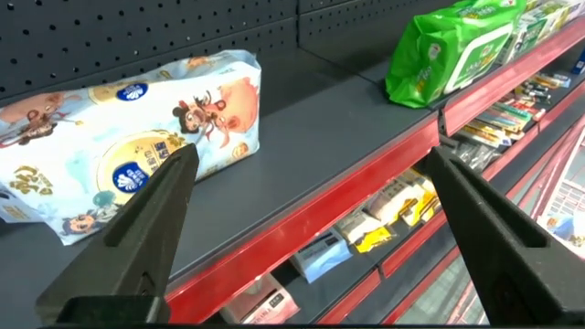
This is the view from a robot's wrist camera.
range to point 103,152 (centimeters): 23.1
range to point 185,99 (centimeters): 25.2
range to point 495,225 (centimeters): 8.7
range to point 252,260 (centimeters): 27.5
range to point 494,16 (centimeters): 36.9
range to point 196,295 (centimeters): 25.0
